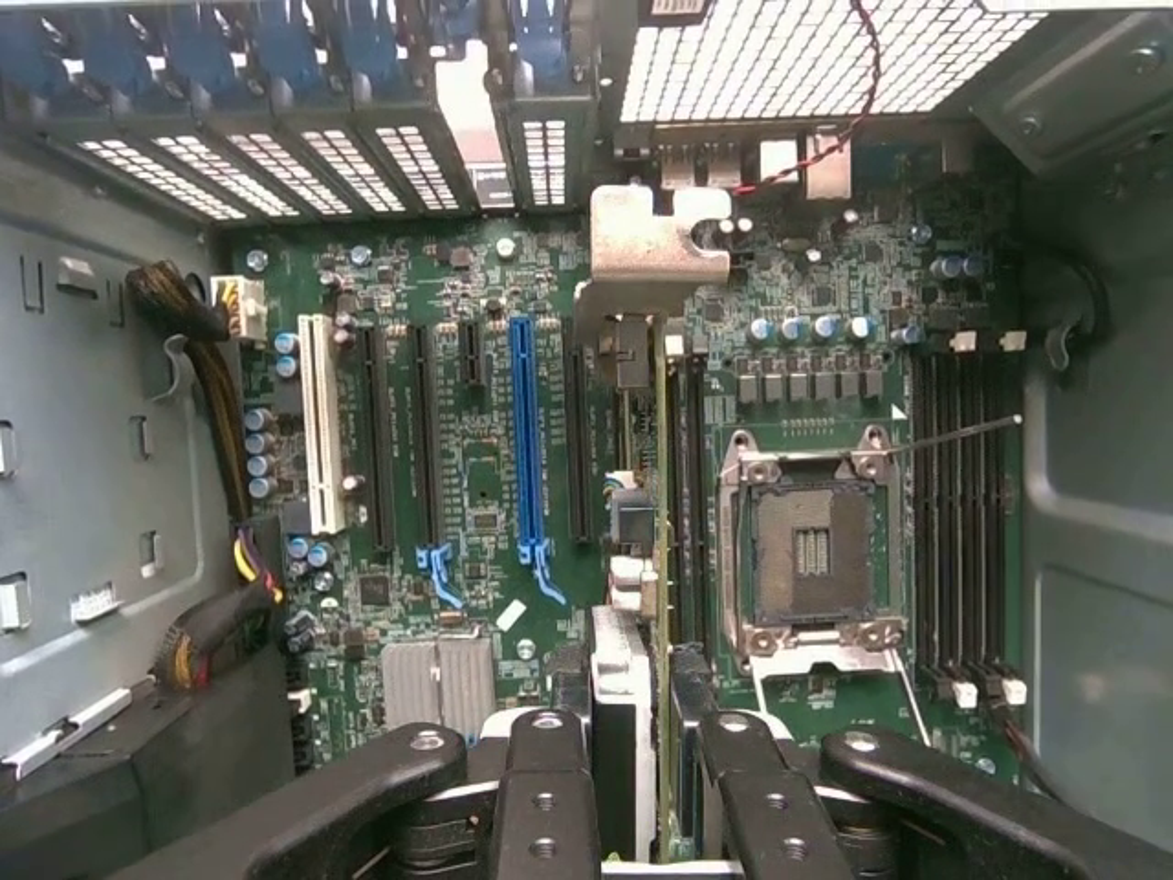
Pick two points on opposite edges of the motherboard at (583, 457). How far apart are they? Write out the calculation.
Physical span ≈ 31.8 cm
Endpoints: (249, 454), (1017, 463)
Span in pixels = sqrt((1017 - 249)^2 + (463 - 454)^2) = 768 px
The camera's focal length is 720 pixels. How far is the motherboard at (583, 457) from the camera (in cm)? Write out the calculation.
Distance = focal length * physical span / span in pixels = 720 * 31.8 / 768 = 29.8 cm
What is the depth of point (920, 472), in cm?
29.9
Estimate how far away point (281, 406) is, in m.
0.288
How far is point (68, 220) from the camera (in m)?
0.204
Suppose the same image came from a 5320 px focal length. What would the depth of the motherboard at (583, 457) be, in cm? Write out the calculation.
Distance = focal length * physical span / span in pixels = 5320 * 31.8 / 768 = 220.3 cm
